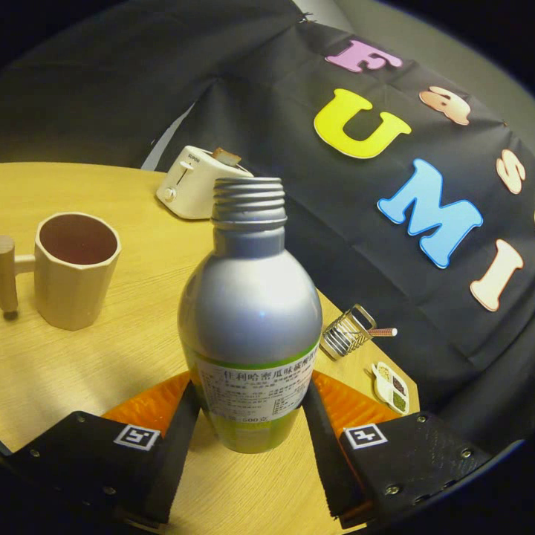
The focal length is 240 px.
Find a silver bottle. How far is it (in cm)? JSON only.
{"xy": [248, 312], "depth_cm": 7.9}
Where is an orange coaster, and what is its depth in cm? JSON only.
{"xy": [144, 407], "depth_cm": 9.3}
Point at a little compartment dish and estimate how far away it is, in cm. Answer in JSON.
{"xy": [391, 386], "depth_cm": 44.4}
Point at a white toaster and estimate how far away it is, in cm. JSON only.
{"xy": [196, 182], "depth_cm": 49.0}
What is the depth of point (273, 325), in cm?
8.0
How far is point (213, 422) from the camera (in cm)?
11.8
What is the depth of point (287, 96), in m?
0.671
